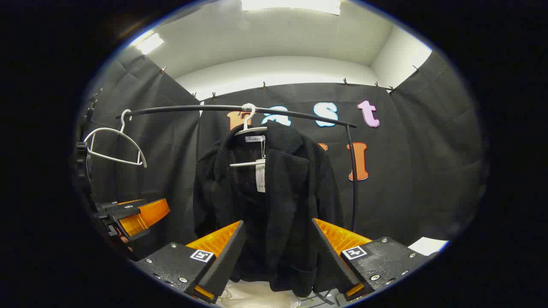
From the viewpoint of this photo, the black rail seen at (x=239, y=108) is 38.8 centimetres away.
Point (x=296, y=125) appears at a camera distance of 111.8 centimetres.
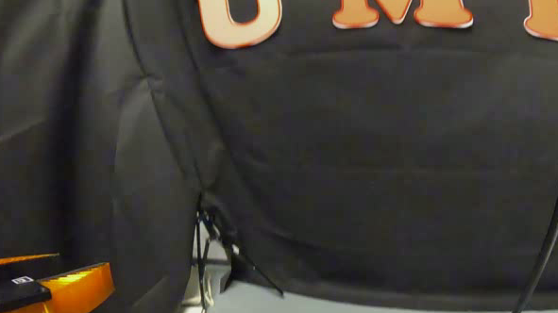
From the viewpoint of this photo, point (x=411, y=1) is 64.6 centimetres away.
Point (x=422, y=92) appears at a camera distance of 71.0 centimetres.
